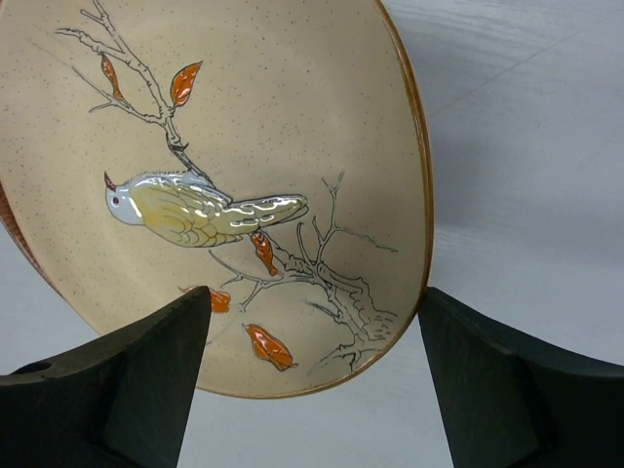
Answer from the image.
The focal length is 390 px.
Operator: To approach the painted bird, should a gripper at the image's centre head left or right in the picture?
A) left B) right
Robot: A
Operator: In the camera view, which side of the painted bird, left or right, faces away from the gripper?
A) right B) left
Robot: B
